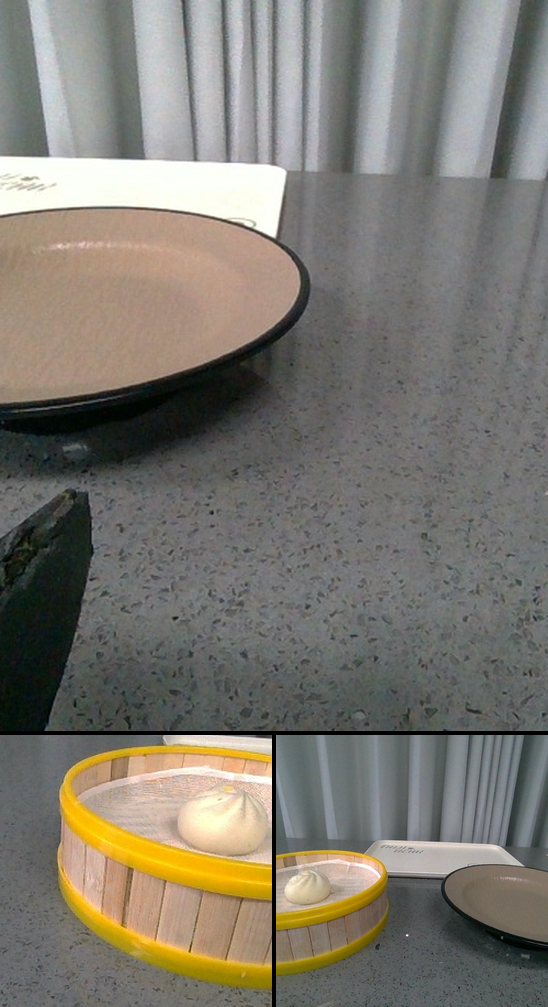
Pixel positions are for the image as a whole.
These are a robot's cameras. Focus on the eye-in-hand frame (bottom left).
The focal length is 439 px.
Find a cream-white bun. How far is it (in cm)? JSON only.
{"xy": [223, 822], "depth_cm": 26.9}
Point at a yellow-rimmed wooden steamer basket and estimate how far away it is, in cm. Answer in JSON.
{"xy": [213, 923], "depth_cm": 20.3}
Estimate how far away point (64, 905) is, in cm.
27.1
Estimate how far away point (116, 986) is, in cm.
21.3
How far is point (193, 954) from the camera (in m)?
0.214
